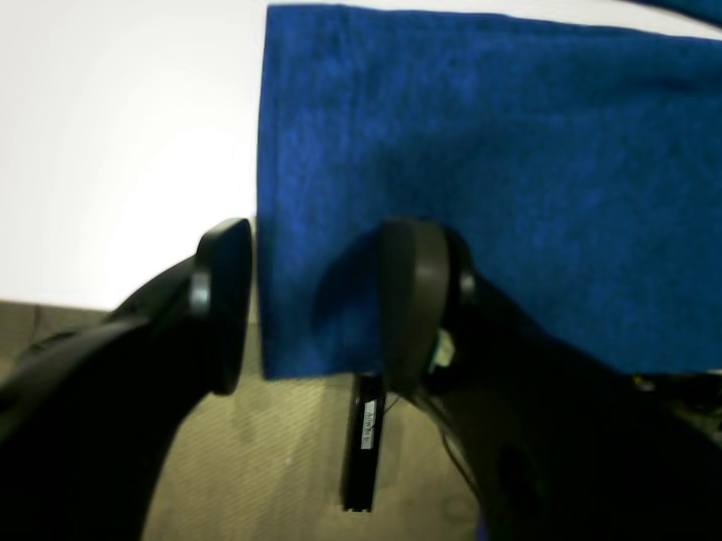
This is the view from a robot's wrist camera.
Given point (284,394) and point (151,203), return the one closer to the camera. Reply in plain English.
Point (151,203), by the look of it.
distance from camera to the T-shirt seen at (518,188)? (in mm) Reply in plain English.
The camera is 131 millimetres from the T-shirt seen at (518,188).
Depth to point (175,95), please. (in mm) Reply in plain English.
Looks like 111 millimetres.
